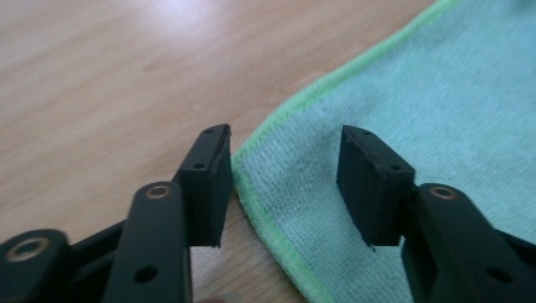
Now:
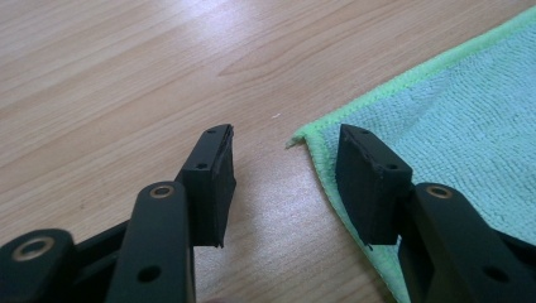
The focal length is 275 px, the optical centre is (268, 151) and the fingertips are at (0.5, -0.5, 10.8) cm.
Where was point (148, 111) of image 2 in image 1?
[73, 108]
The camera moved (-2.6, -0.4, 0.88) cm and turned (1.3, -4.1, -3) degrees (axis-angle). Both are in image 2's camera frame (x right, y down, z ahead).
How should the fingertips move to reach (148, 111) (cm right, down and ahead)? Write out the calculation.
In image 1: (73, 108)
Lens distortion: small
Without the rotation = (73, 108) rotated by (-1.3, 4.1, 3) degrees = (104, 107)
Disparity in x = 104 - 148 = -44 px
Pixels from centre = 104 - 268 = -164 px
Depth = (focal length * move right - pixels from centre * move ahead) / disparity = (275 * (-2.6) - (-164) * 0.88) / (-44) = (-715 - (-144.32)) / (-44) = -570.68 / (-44) = 13.0 cm
Right of the camera = (x - centre x) * depth / focal length = (148 - 268) * 13.0 / 275 = -5.7 cm
Down from the camera = (y - centre y) * depth / focal length = (111 - 151) * 13.0 / 275 = -1.9 cm
From the fingertips = (right, down, depth) - fingertips = (-5.7, -1.9, 13.0) - (0.5, -0.5, 10.8) = (-6.2, -1.4, 2.2) cm
Would the fingertips close on that exact spot? no
